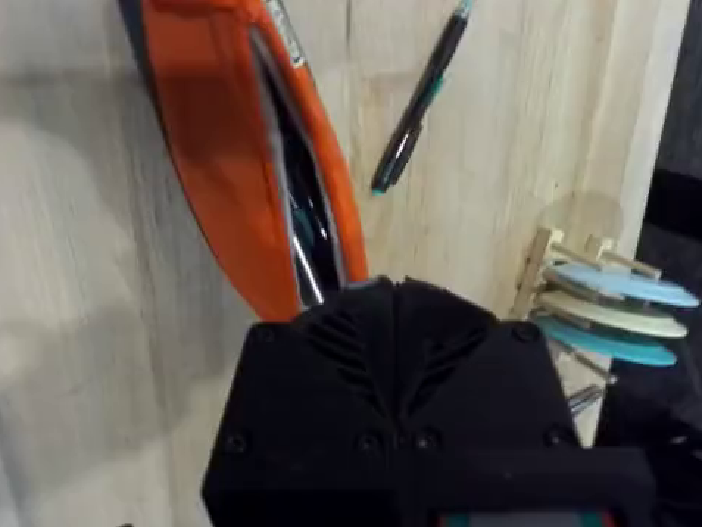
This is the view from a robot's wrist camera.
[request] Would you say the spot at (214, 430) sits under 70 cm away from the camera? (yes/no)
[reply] Yes
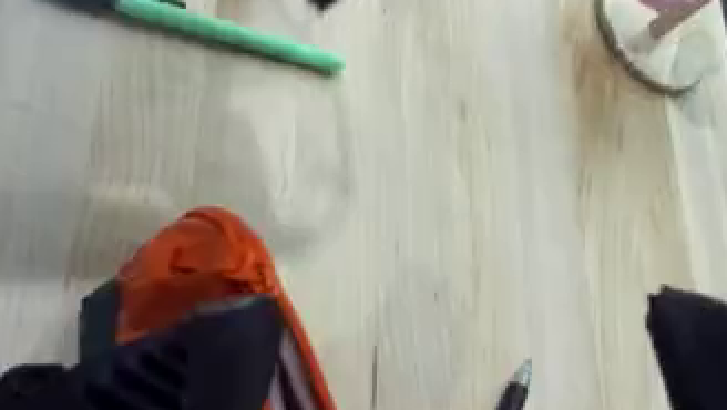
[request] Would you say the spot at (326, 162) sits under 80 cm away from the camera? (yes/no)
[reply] Yes
